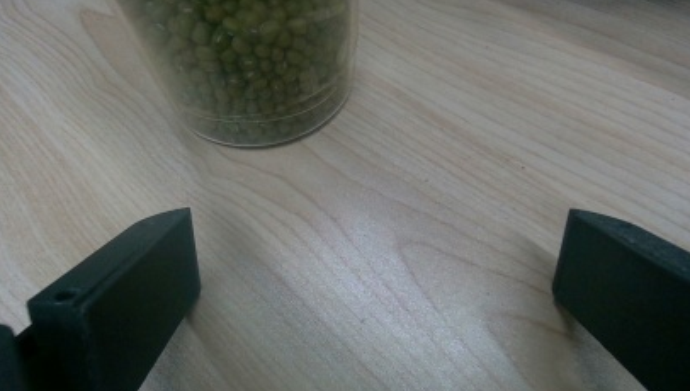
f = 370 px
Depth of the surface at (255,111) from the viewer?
In camera coordinates, the surface at (255,111) has a depth of 76 mm.
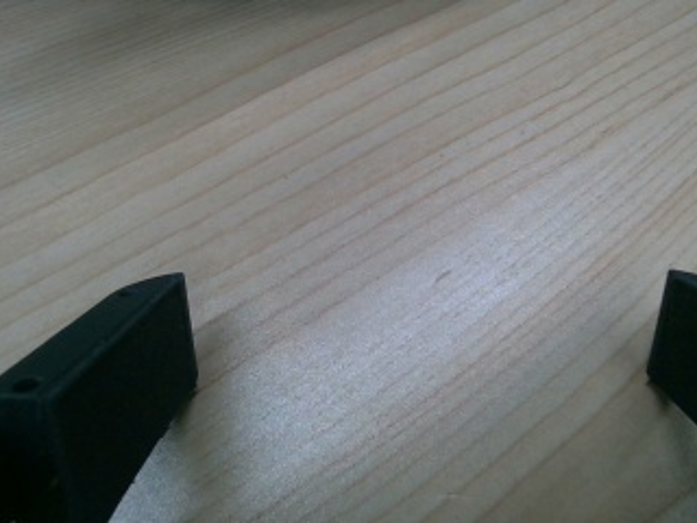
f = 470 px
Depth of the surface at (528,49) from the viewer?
In camera coordinates, the surface at (528,49) has a depth of 154 mm.
